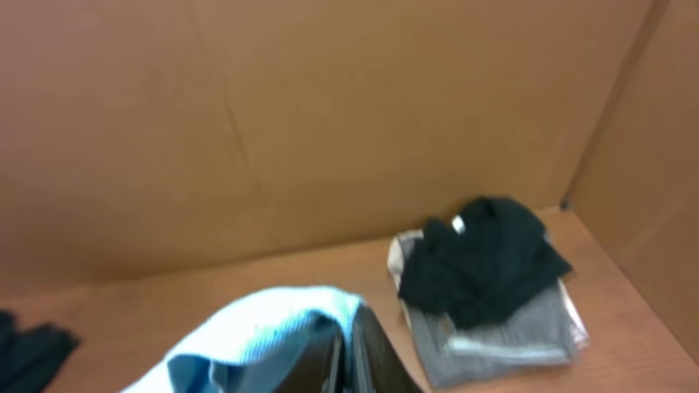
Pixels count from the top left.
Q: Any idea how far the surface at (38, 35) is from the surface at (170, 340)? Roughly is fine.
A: 21 inches
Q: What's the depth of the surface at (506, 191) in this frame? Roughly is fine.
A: 30 inches
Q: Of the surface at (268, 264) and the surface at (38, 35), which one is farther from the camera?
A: the surface at (268, 264)
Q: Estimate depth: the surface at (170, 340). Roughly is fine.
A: 27 inches
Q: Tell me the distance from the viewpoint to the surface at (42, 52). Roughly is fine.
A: 17 inches
